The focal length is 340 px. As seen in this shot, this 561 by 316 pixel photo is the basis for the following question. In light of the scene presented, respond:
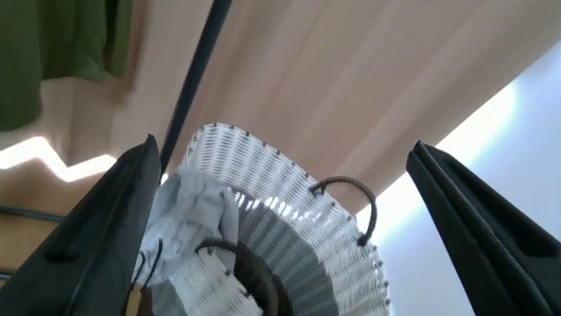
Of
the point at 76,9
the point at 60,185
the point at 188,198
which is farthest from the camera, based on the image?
the point at 60,185

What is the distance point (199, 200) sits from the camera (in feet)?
1.472

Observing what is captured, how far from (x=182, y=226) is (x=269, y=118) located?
1.927 feet

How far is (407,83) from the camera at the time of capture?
3.097 ft

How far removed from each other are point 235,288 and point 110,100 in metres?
0.641

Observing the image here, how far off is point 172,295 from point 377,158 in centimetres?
81.2

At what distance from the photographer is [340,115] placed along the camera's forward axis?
1.008m

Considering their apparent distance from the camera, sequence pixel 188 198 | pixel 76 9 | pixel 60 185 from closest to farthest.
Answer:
pixel 188 198
pixel 76 9
pixel 60 185

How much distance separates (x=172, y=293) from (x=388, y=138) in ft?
2.611

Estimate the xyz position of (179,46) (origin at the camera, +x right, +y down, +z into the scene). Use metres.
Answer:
(-0.229, -0.253, 0.771)

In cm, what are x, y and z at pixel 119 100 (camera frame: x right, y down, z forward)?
(-41.0, -14.7, 85.1)

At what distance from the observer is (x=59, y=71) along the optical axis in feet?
2.339

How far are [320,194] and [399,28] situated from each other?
45.2 cm

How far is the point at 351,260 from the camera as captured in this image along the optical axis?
0.670m

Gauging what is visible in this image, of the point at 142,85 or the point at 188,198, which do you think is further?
the point at 142,85

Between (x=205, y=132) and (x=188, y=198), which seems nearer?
(x=188, y=198)

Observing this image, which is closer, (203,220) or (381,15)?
(203,220)

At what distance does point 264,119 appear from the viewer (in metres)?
0.975

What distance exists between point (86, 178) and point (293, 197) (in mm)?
598

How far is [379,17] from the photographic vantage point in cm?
80.8

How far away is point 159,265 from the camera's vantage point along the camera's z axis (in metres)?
0.477

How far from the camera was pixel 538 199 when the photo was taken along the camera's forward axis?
78.0 cm

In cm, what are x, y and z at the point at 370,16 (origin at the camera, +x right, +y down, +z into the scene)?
(20.4, -32.2, 80.2)
